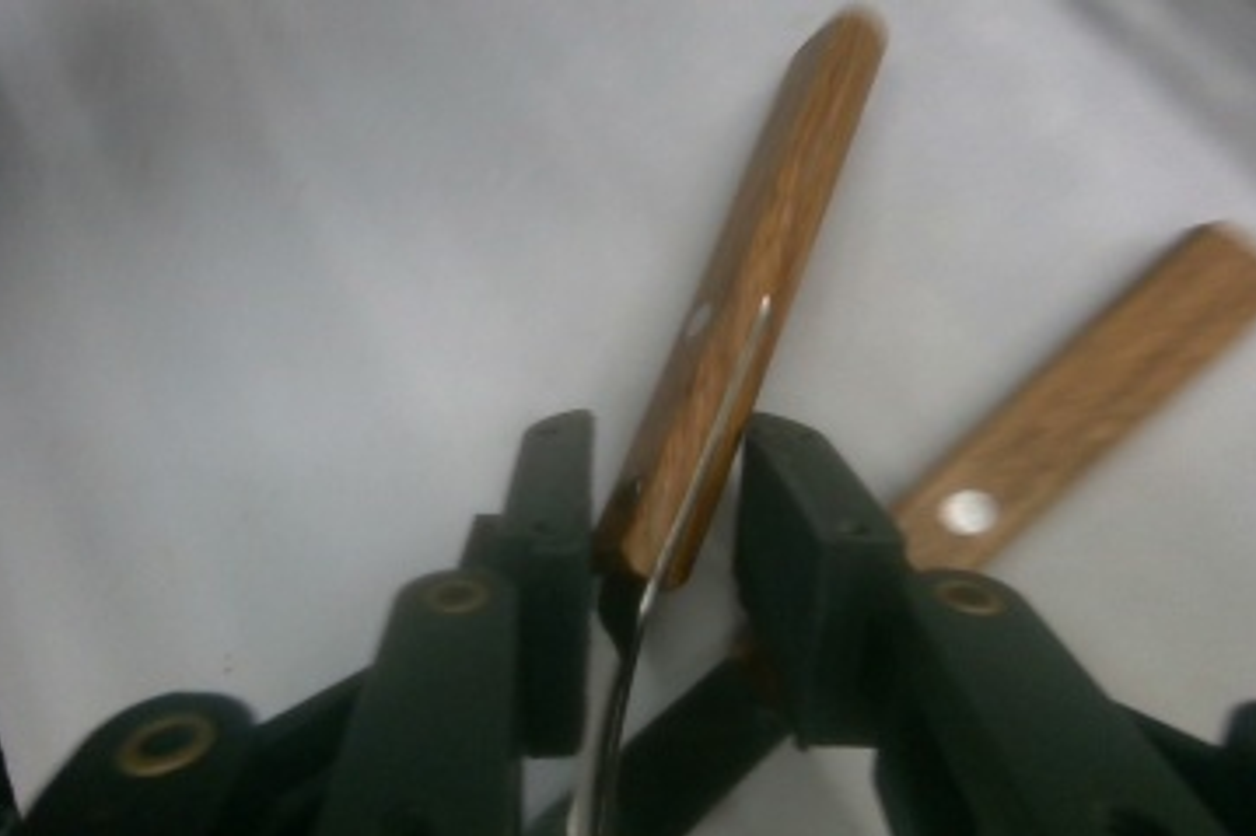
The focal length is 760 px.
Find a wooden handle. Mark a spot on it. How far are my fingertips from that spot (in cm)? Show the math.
Where the fingertips would meet: at (657, 464), depth ≈ 11.2 cm
Wooden handle: at (1208, 288), depth ≈ 10.7 cm
Forward = object depth - fingertip depth = 10.7 - 11.2 = -0.5 cm
Right of the fingertips ≈ 7.8 cm
Down from the fingertips ≈ -2.5 cm
Total distance = √(forward² + right² + down²) = √((-0.5)² + 7.8² + (-2.5)²) = 8.2 cm
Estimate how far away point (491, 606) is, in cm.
6.3
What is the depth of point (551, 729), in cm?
6.7
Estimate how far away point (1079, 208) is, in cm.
12.7
